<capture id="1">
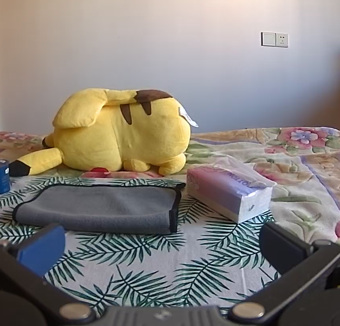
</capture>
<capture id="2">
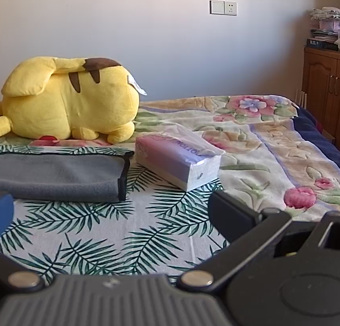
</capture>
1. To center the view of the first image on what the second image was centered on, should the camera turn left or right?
Right.
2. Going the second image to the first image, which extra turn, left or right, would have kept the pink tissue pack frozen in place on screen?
Right.
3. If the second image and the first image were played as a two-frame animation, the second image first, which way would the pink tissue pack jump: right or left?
Right.
